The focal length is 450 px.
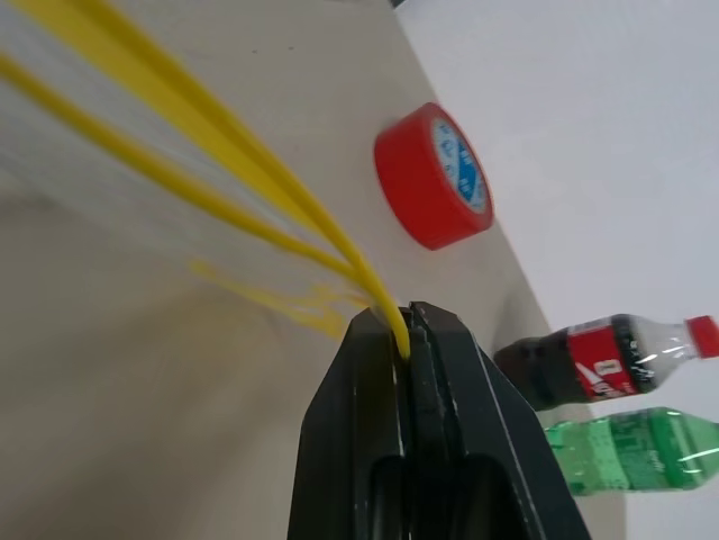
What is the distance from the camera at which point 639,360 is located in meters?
0.315

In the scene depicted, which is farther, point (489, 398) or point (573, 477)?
point (573, 477)

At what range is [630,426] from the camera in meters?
0.338

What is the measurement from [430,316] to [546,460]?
2.9 cm

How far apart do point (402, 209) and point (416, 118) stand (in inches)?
2.85

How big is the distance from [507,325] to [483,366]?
0.406m

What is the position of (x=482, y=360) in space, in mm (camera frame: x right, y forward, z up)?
(20, 70, -14)

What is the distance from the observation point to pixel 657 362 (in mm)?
313

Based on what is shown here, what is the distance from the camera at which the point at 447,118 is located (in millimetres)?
376

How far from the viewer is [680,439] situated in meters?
0.314

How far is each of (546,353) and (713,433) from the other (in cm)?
11.9

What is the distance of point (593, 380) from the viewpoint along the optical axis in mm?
328

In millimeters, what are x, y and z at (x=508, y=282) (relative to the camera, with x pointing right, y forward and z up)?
(177, 504, -15)

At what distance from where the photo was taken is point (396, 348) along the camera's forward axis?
7.1 cm

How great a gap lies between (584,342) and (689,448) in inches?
3.83

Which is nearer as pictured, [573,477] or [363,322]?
[363,322]

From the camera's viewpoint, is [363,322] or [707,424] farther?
[707,424]

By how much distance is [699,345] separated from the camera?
11.82 inches

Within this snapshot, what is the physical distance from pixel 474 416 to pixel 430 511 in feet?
0.047

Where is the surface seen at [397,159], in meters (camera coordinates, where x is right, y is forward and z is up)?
(0.034, 0.338, 0.085)

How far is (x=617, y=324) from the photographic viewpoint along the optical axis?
33.2 centimetres
